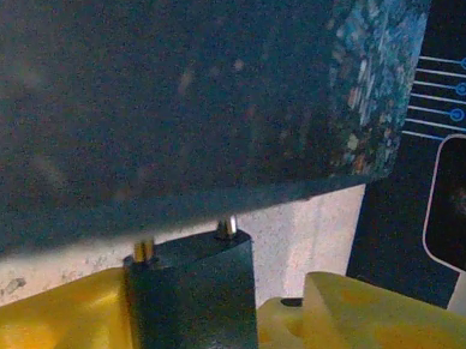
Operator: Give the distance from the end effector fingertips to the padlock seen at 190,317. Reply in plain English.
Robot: From the end effector fingertips to the padlock seen at 190,317 it is 1.2 cm.
